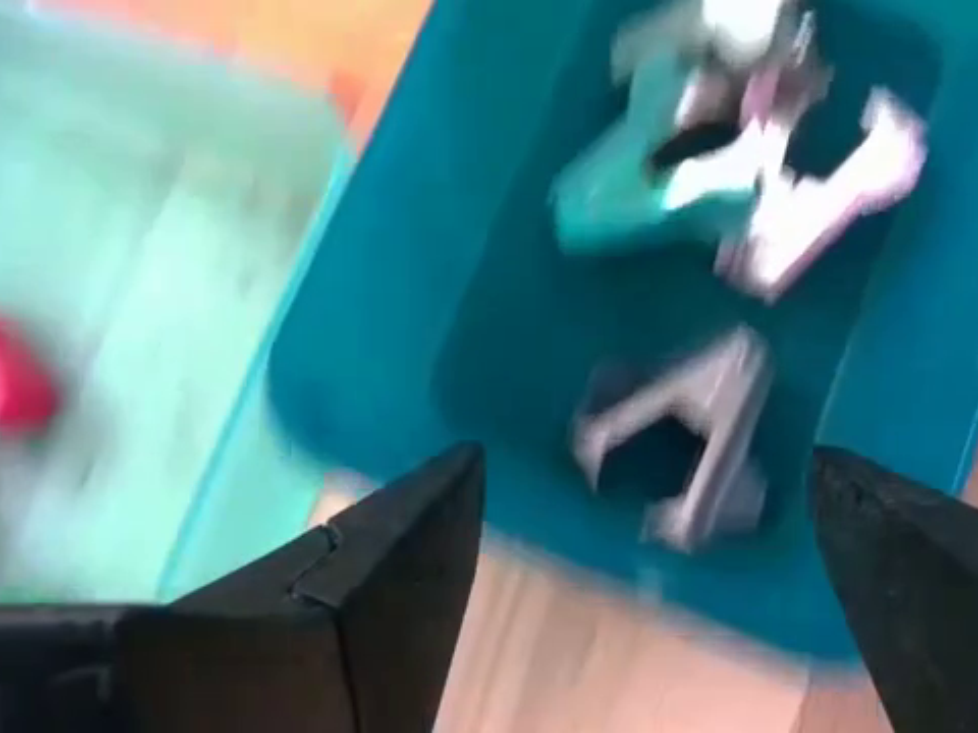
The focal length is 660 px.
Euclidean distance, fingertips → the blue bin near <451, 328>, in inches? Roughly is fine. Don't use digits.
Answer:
four inches
